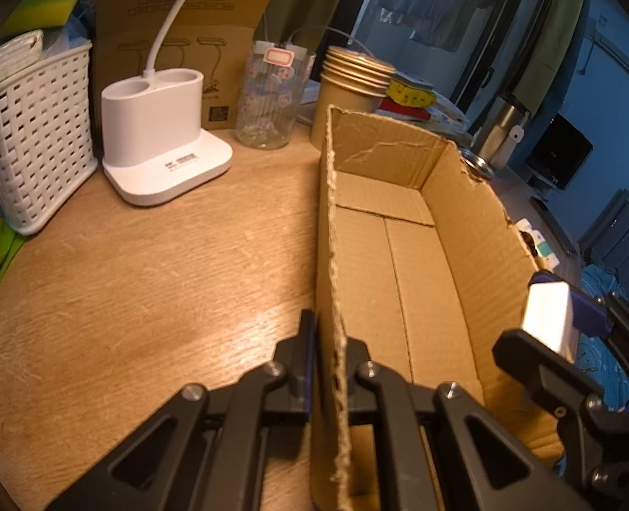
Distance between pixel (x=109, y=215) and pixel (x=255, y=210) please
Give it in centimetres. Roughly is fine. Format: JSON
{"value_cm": 11}
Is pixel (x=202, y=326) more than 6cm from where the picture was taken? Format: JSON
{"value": true}
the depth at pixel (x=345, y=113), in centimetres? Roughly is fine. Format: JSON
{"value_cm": 20}
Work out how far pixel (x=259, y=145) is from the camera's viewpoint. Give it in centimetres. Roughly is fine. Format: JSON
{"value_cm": 24}
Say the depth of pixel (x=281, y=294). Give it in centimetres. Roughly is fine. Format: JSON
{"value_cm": 15}
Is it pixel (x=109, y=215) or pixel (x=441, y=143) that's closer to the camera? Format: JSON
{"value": "pixel (x=109, y=215)"}
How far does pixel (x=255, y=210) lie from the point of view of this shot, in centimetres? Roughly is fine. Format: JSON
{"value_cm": 18}
